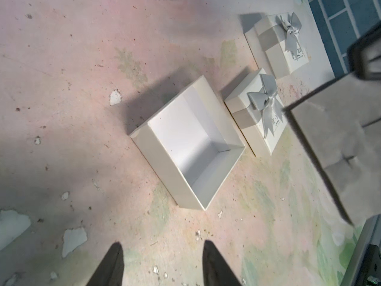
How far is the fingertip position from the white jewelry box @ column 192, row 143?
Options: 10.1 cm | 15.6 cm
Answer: 10.1 cm
